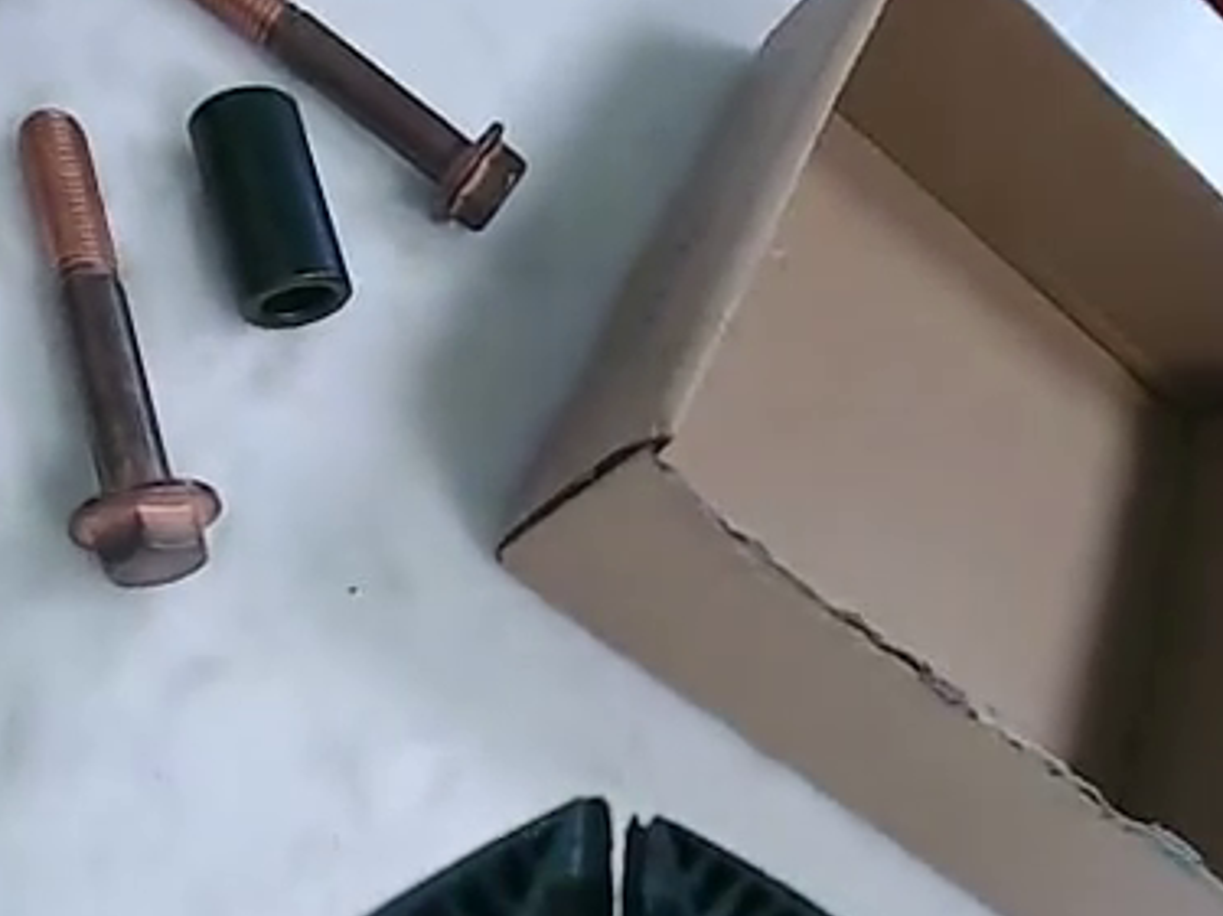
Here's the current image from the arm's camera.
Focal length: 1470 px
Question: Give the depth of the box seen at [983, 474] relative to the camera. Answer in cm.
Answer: About 31.4cm

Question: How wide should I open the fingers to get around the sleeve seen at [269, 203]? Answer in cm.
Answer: About 1.6cm

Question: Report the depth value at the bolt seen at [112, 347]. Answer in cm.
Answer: About 20.7cm

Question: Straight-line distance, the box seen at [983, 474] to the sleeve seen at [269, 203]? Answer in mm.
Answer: About 160mm

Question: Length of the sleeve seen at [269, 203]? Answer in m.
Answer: About 0.036m

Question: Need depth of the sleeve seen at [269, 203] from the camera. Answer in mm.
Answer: About 220mm

